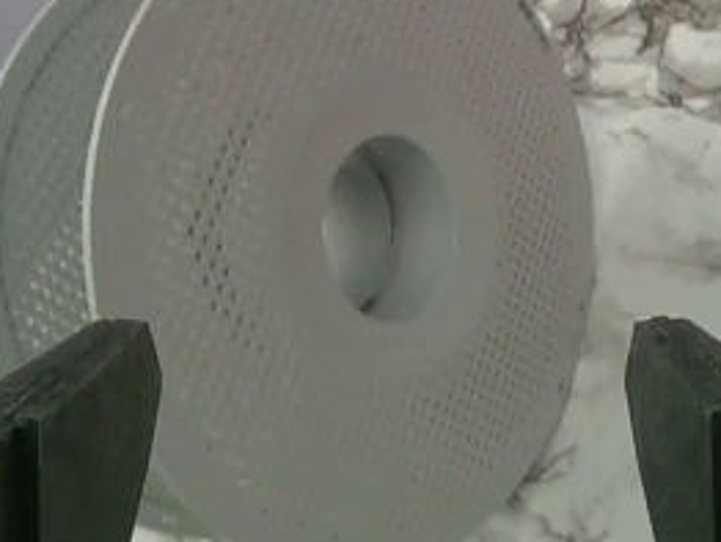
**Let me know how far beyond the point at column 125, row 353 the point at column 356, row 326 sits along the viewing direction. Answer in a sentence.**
The distance from the camera to the point at column 356, row 326 minus the distance to the point at column 125, row 353 comes out to 17.1 centimeters.

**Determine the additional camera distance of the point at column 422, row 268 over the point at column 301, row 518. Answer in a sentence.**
From the viewpoint, the point at column 422, row 268 is farther than the point at column 301, row 518 by approximately 4.9 centimeters.

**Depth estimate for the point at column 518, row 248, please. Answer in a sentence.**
The camera is separated from the point at column 518, row 248 by 35.5 centimeters.

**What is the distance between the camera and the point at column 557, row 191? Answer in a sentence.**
In this image, the depth of the point at column 557, row 191 is roughly 37.0 centimeters.

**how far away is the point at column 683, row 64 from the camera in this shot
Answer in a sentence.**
The range from the camera to the point at column 683, row 64 is 39.6 centimeters.

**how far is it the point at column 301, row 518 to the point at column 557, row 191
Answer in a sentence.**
The distance separating the point at column 301, row 518 and the point at column 557, row 191 is roughly 14.7 centimeters.

